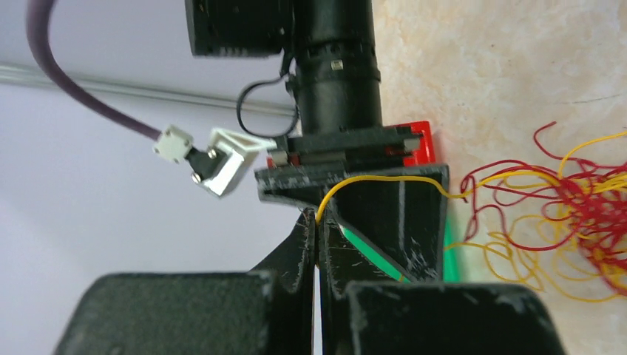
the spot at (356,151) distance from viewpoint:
198 mm
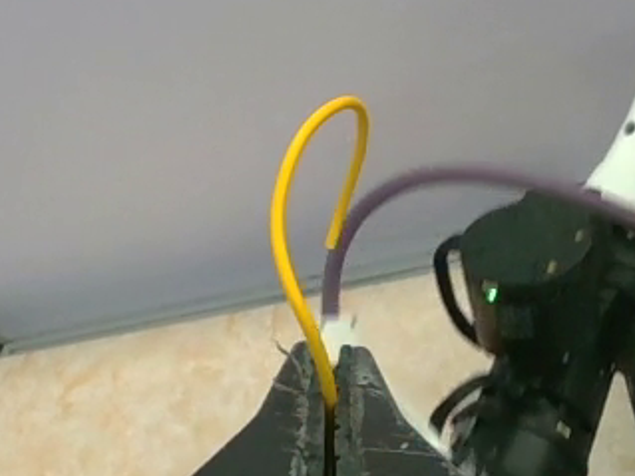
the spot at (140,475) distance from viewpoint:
790 mm
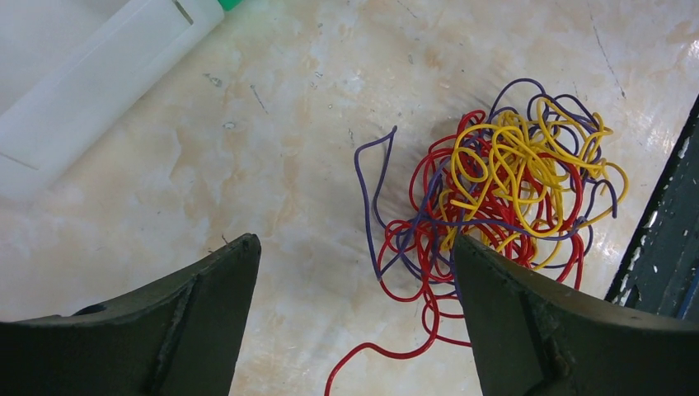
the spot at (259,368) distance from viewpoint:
205 mm
